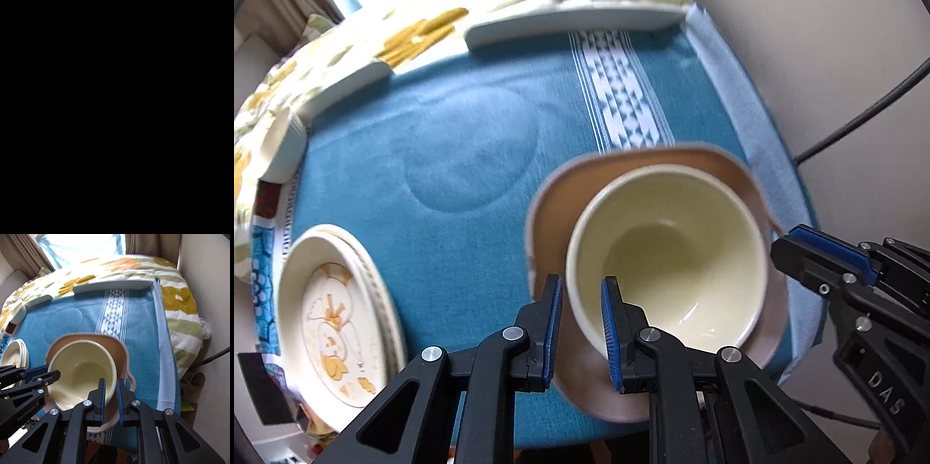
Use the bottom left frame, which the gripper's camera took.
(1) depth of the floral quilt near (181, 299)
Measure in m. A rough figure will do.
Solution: 0.44 metres
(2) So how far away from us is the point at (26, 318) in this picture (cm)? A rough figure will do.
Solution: 33 centimetres
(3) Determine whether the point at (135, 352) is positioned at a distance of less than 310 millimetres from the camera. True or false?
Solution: true
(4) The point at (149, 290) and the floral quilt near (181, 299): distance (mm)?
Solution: 322 millimetres
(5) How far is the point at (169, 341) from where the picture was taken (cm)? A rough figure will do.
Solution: 16 centimetres
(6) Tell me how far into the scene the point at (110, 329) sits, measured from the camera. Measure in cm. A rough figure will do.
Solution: 23 centimetres
